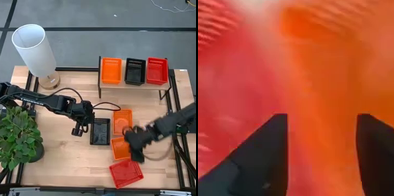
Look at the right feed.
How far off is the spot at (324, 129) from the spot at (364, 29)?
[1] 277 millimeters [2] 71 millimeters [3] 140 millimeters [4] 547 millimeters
[2]
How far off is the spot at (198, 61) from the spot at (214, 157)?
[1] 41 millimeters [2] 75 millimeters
[2]
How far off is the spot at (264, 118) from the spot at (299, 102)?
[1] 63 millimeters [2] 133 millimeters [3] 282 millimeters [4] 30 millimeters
[4]
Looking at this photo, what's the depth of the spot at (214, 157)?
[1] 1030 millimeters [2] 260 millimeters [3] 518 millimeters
[2]
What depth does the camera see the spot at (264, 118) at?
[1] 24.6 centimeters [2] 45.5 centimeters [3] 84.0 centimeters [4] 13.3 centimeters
[1]
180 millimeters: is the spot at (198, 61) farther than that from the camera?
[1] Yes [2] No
[1]
